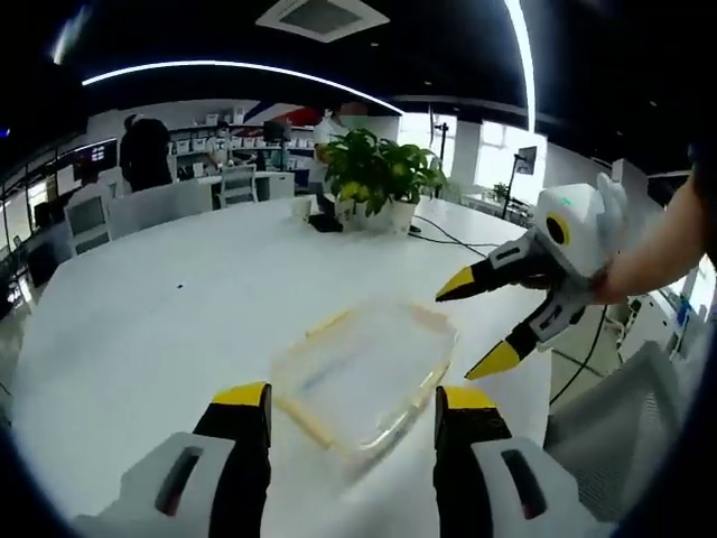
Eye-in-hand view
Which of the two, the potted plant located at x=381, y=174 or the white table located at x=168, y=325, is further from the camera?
The potted plant
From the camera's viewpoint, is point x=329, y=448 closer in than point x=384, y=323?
Yes
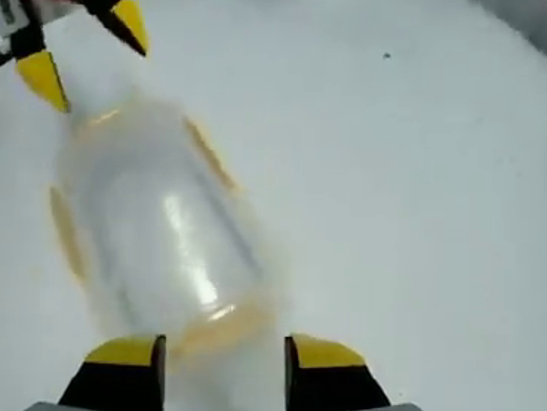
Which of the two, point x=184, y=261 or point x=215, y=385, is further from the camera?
Point x=184, y=261
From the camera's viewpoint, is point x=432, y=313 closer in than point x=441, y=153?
Yes
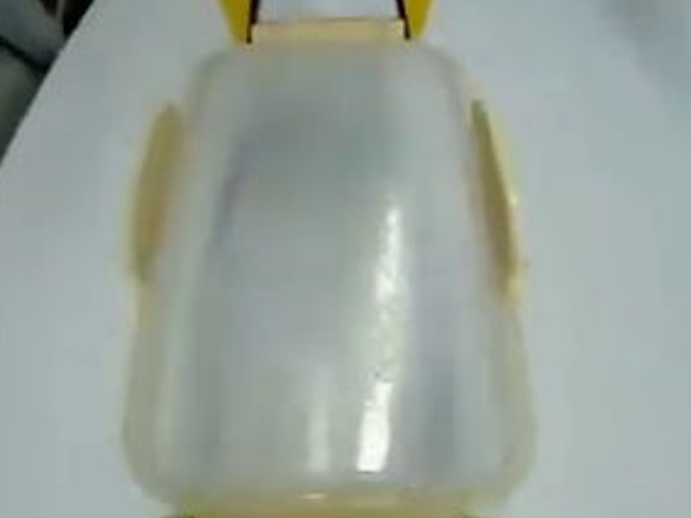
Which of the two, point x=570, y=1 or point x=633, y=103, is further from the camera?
Point x=570, y=1
